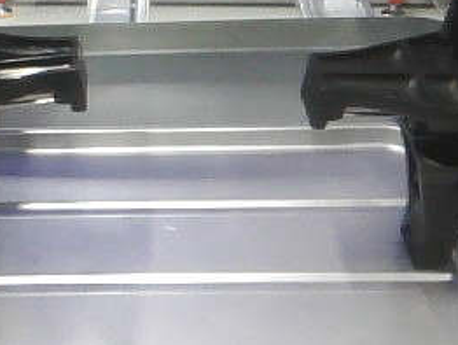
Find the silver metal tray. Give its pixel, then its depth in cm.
(95, 251), 35.6 cm
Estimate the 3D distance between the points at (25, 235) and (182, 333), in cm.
8.5
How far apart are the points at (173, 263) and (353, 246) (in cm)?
7.4
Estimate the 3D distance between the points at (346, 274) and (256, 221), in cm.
4.6
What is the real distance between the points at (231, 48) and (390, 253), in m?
0.181
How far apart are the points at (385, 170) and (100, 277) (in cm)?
14.2
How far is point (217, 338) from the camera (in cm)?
31.6
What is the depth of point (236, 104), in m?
0.449
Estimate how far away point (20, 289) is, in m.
0.338
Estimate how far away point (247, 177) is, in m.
0.394
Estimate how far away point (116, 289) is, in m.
0.338
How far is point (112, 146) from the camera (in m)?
0.414
